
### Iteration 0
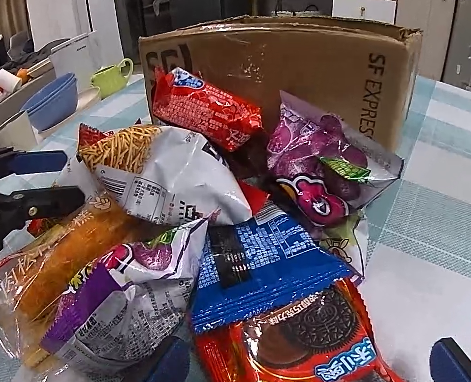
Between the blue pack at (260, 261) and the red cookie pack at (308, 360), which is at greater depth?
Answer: The blue pack is farther.

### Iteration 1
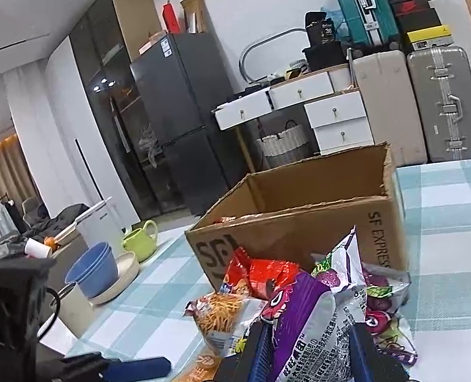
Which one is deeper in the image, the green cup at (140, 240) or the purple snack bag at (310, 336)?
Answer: the green cup
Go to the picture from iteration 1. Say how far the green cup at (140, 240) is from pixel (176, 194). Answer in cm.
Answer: approx 261.1 cm
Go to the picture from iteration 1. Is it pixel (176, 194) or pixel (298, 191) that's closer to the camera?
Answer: Pixel (298, 191) is the nearer one.

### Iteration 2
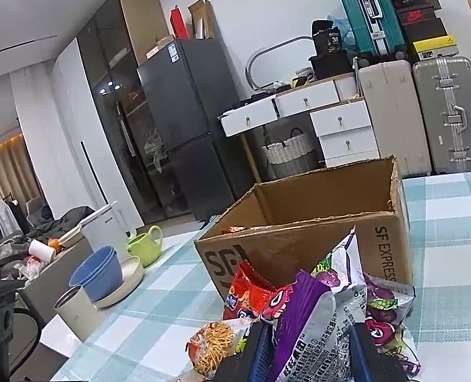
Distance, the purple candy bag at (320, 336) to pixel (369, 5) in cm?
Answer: 222.1 cm or so.
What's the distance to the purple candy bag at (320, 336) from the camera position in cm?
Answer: Estimated at 10.0 cm.
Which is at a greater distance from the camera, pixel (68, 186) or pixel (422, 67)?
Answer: Pixel (68, 186) lies farther out.

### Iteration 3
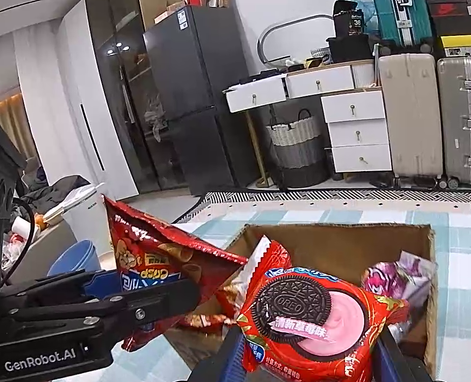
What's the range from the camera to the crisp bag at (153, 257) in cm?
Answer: Roughly 16.0 cm from the viewpoint.
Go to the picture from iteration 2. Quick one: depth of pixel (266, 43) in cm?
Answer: 279.5 cm, roughly.
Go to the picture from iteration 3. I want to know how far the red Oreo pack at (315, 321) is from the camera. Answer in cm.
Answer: Estimated at 10.6 cm.
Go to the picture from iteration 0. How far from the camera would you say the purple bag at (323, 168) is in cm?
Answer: Looks like 15.9 cm.
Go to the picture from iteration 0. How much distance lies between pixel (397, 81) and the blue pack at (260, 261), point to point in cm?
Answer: 13.1 cm
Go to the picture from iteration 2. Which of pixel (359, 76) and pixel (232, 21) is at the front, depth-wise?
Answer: Going with pixel (359, 76).
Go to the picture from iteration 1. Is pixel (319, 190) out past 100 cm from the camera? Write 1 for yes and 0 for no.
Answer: 0
